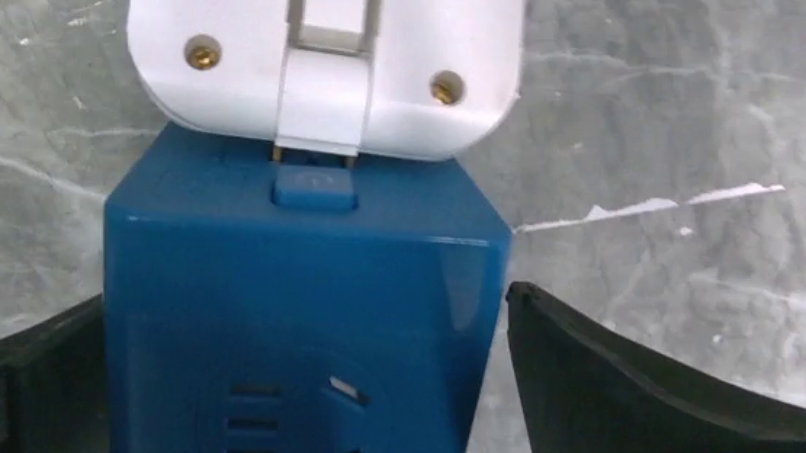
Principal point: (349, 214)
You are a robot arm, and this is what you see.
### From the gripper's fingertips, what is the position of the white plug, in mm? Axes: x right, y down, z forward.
(2, -53, -47)

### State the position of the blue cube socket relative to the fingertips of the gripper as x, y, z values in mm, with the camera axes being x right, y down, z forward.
(-1, -10, -59)

